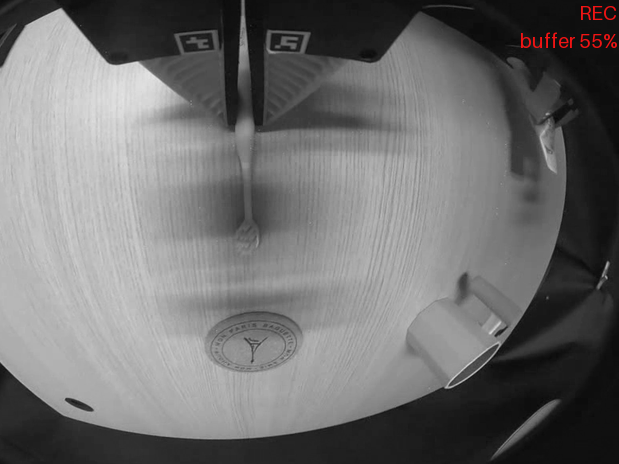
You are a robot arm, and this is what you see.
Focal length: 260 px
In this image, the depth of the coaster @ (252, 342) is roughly 21 cm.
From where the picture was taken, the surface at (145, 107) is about 12 cm away.
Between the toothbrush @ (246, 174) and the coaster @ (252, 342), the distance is 17 cm.
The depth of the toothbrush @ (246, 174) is 15 cm.
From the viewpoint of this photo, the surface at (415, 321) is 26 cm away.
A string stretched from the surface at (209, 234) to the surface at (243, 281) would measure 5 cm.
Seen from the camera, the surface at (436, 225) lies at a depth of 22 cm.
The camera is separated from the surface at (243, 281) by 18 cm.
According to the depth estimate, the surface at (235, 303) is 19 cm from the camera.
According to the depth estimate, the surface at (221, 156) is 15 cm from the camera.
